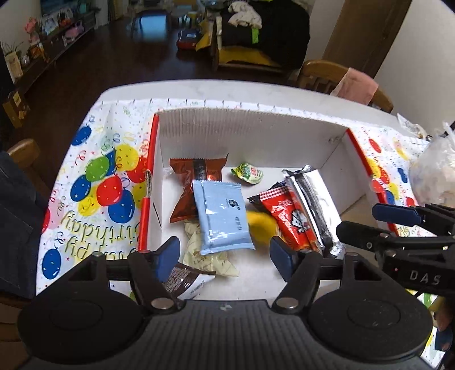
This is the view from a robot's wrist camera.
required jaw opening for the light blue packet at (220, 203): 5 centimeters
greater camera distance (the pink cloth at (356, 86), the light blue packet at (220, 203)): The pink cloth
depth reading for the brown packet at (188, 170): 27 centimeters
